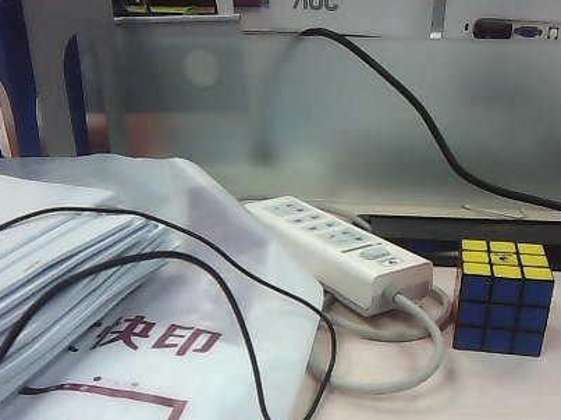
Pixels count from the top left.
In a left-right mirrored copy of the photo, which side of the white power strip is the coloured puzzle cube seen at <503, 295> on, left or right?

left

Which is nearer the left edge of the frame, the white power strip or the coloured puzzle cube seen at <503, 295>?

the white power strip

